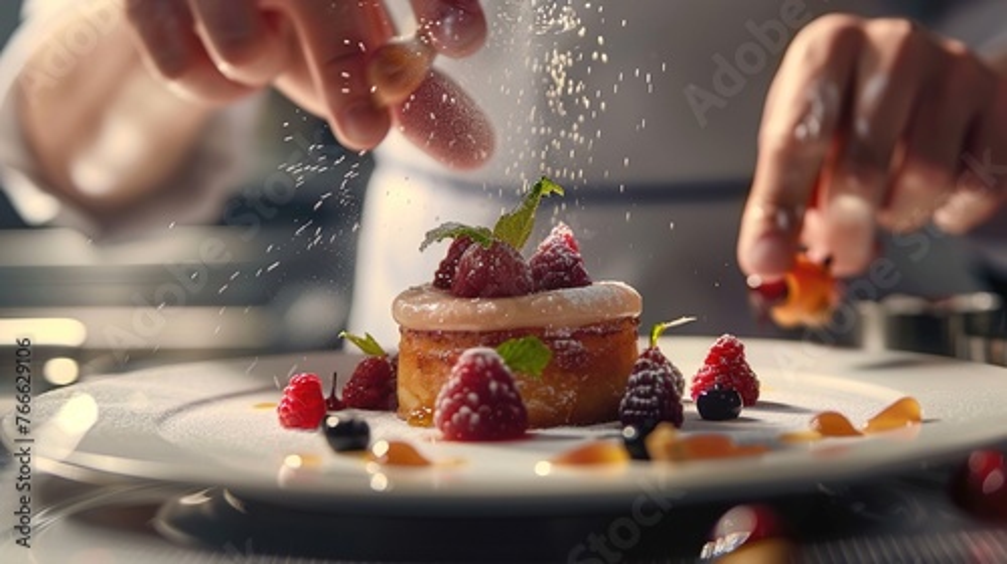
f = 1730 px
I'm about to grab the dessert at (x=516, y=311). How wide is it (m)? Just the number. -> 0.067
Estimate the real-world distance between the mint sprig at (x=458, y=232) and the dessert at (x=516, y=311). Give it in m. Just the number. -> 0.027
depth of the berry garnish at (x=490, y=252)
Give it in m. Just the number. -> 0.475
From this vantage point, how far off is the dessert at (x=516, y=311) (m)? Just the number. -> 0.470
